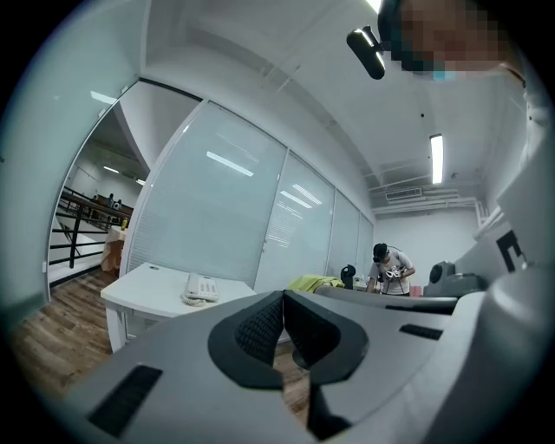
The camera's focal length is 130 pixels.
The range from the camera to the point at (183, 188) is 33.4 inches.
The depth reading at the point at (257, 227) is 46.8 inches.
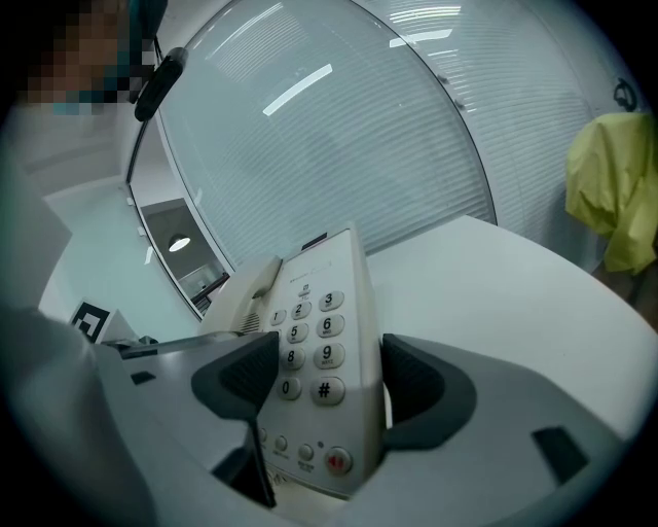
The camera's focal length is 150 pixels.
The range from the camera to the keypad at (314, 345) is 3.4 inches.
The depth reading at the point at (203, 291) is 54.8 inches.
